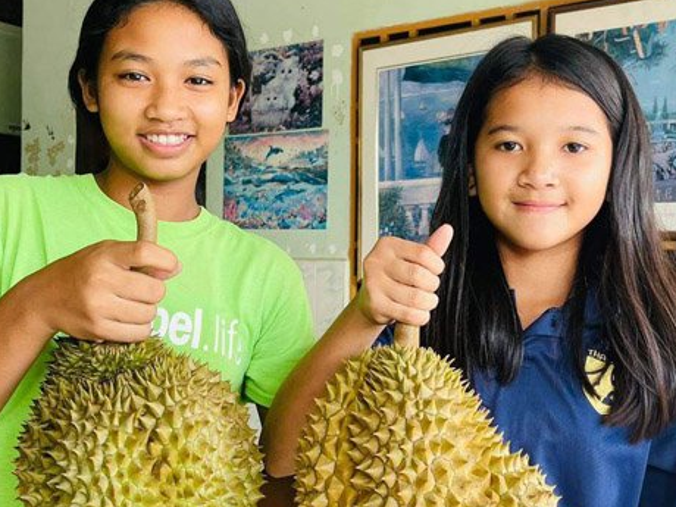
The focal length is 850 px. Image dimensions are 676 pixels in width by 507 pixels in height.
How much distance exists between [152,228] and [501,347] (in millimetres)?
408

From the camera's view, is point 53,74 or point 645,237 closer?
point 645,237

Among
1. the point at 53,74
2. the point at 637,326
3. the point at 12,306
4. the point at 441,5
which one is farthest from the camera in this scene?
the point at 53,74

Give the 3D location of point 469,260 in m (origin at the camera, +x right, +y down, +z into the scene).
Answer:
(0.15, 0.01, 1.00)

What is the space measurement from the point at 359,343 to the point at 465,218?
0.80 feet

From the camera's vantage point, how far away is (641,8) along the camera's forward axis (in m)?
2.29

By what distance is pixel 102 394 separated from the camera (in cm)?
79

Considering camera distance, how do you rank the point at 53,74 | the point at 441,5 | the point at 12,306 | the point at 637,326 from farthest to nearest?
the point at 53,74 → the point at 441,5 → the point at 637,326 → the point at 12,306

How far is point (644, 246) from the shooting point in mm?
949

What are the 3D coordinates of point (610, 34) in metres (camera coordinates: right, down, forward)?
(0.75, -0.60, 2.34)

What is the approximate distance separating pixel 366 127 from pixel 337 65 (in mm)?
260

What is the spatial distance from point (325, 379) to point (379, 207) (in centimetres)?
201

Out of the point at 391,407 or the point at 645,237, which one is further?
the point at 645,237

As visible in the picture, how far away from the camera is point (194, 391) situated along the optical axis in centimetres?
81

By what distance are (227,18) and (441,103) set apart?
1789 mm

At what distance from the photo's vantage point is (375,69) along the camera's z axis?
283 cm

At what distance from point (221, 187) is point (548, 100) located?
96.3 inches

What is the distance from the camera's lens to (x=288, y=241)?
3070mm

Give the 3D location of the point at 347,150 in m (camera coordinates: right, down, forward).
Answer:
(0.03, -0.35, 2.92)

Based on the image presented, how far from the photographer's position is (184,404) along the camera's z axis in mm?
796

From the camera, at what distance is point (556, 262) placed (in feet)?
3.22

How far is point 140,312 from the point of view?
0.72 metres
